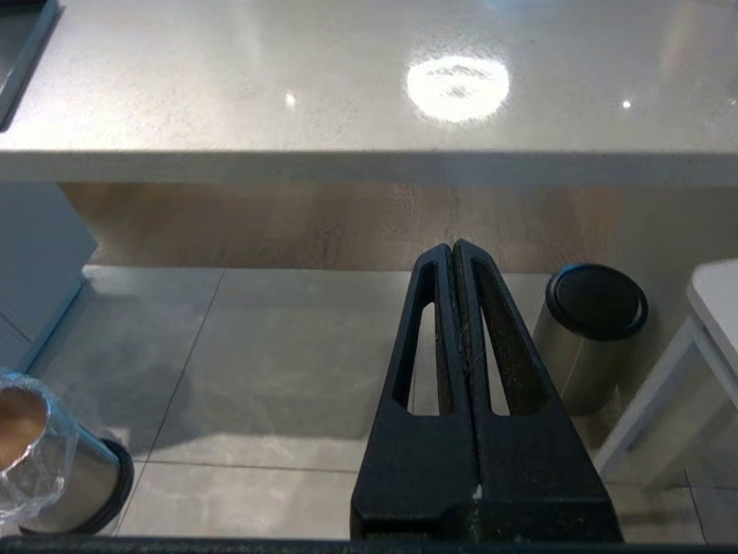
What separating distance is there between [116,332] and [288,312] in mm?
466

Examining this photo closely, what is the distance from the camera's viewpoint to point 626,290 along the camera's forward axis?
3.188ft

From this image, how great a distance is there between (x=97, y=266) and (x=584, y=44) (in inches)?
58.86

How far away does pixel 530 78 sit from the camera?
1.711 feet

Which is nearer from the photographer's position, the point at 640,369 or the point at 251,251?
the point at 640,369

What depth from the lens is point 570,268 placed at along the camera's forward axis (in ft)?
3.37

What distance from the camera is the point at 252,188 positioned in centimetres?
177.3

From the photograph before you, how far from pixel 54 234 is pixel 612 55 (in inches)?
52.78

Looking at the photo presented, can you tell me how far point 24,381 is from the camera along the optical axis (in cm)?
97.7

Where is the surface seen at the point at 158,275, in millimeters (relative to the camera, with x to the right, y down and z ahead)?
(-619, -3, 1525)

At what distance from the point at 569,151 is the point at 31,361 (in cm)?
138.9

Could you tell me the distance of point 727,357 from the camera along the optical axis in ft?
1.41

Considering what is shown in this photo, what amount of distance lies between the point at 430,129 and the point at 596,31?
0.30m

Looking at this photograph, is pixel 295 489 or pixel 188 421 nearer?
pixel 295 489

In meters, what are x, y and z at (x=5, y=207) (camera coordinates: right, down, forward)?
(-0.818, -0.157, 1.188)

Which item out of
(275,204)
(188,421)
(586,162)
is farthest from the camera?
(275,204)

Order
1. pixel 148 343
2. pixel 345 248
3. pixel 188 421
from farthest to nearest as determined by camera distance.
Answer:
pixel 345 248 > pixel 148 343 > pixel 188 421

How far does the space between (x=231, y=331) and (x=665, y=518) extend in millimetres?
1113

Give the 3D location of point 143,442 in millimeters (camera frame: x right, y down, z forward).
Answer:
(-517, 381, 1181)

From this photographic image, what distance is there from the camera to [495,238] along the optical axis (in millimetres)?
1513

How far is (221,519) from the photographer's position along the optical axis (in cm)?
104.9

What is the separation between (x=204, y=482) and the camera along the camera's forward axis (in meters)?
1.10
